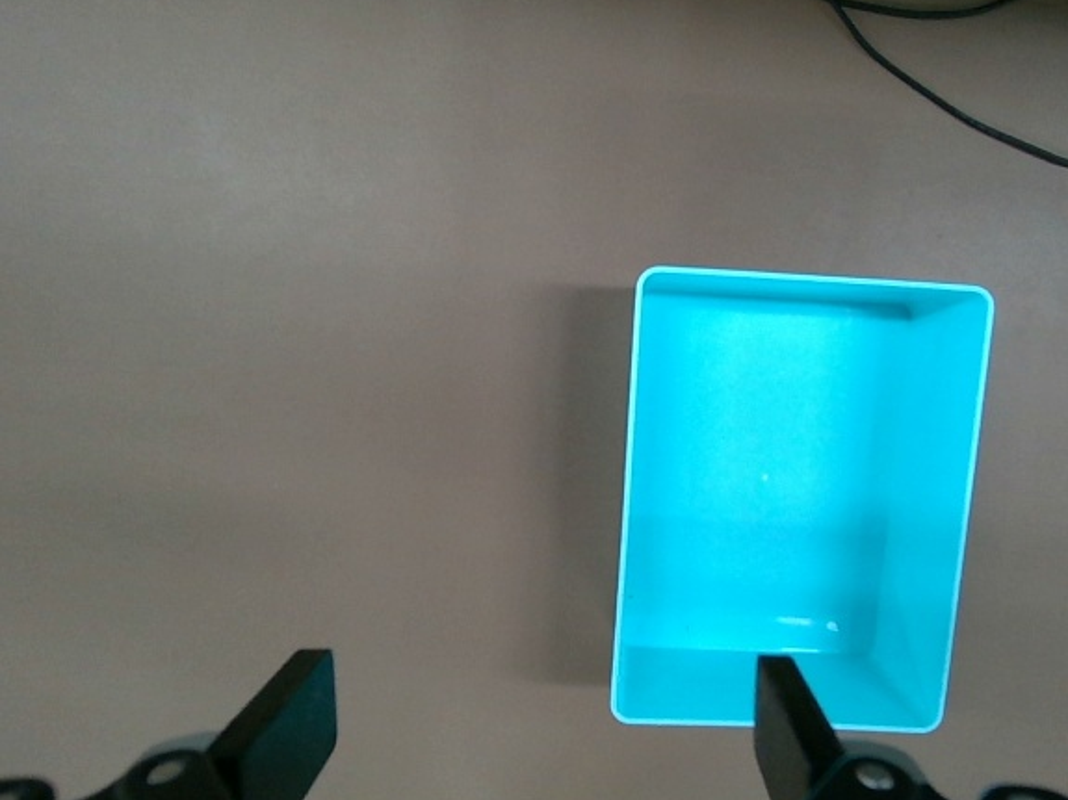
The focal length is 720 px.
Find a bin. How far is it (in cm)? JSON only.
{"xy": [799, 283], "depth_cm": 47.5}
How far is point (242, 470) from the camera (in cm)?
58.0
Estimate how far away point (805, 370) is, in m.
0.582
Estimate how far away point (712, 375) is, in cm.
58.0
